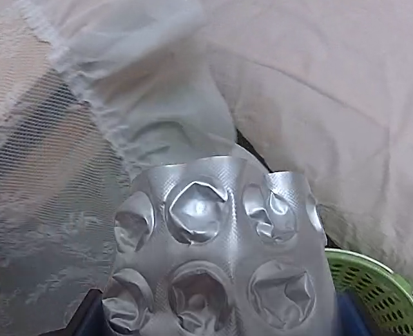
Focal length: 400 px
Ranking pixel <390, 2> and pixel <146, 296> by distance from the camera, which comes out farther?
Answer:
pixel <390, 2>
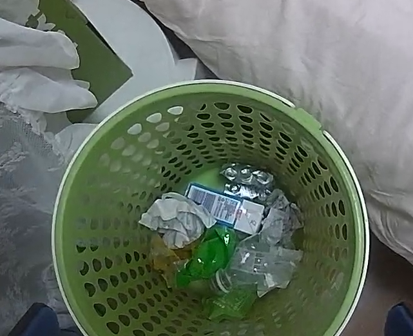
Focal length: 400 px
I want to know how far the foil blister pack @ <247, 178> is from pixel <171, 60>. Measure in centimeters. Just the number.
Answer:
18.1
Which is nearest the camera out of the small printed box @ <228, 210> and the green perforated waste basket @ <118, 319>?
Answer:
green perforated waste basket
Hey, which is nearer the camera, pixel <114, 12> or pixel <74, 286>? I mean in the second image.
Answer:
pixel <74, 286>
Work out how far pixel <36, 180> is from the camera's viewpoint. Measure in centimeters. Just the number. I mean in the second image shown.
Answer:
39.2
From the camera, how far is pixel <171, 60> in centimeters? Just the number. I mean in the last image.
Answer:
46.7
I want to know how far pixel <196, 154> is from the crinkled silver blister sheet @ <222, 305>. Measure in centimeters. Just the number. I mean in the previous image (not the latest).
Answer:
22.4
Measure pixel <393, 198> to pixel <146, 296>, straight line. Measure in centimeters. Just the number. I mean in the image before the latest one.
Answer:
43.8
